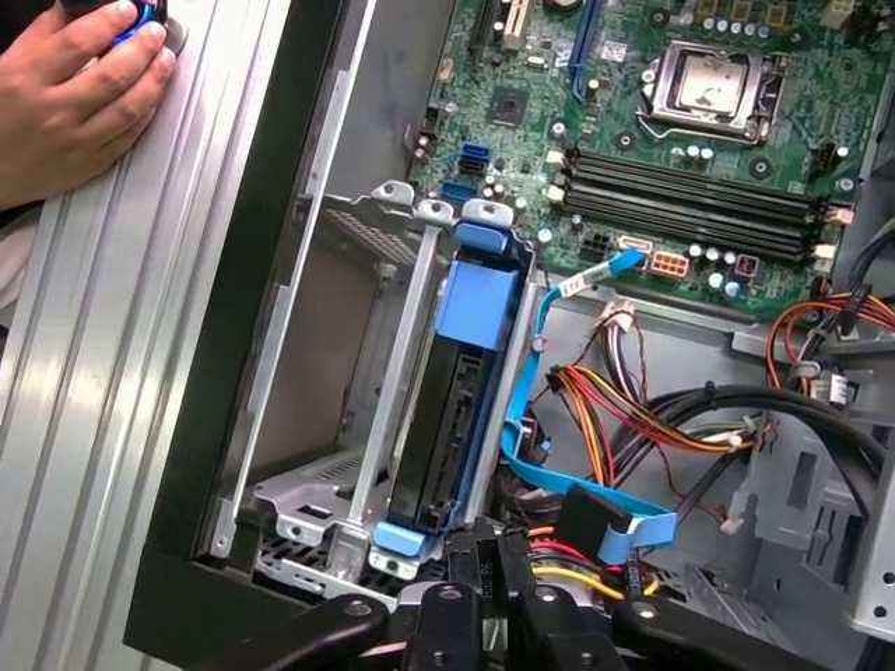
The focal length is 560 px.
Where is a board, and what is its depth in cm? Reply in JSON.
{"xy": [834, 84], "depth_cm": 30.6}
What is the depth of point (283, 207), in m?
0.185
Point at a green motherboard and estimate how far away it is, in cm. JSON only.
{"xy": [704, 140], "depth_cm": 31.6}
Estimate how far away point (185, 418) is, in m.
0.187
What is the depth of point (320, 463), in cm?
27.0
